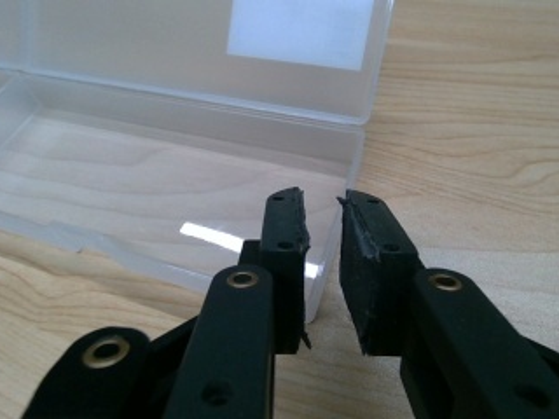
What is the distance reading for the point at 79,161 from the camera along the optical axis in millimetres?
175

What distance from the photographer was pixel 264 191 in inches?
6.08

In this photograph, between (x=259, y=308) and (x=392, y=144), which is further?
(x=392, y=144)

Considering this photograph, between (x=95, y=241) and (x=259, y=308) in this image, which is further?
(x=95, y=241)

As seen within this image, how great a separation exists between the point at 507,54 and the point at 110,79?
188mm

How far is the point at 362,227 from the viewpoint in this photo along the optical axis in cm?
8.5

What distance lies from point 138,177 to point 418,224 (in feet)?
0.38

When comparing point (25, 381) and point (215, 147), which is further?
point (215, 147)

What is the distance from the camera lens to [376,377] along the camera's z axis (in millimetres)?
113

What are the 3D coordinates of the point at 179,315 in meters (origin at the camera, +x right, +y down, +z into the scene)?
(-0.034, 0.036, 0.130)

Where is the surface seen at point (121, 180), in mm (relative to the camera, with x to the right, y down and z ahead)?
(-68, -12, 166)

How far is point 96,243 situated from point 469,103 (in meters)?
0.17

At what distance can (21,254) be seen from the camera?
152mm

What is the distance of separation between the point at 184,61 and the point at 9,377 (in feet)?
0.44

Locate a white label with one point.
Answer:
(301, 30)

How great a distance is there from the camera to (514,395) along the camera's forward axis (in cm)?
4.5

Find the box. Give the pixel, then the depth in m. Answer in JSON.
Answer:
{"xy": [140, 187], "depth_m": 0.163}

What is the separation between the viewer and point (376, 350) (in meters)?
0.08

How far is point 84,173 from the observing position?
0.17m
